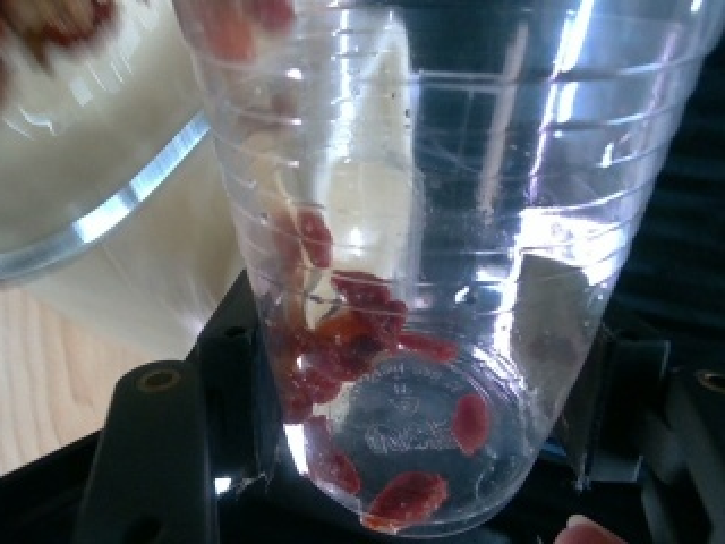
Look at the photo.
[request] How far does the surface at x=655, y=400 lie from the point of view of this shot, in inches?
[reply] 3.0 inches
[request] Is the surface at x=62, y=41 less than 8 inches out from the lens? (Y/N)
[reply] Y
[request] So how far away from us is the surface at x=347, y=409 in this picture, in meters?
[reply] 0.076 meters
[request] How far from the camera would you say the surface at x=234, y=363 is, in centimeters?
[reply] 7.6 centimeters
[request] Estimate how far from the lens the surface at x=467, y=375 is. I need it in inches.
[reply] 2.9 inches
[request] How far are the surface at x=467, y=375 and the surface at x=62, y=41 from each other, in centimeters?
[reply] 11.1 centimeters
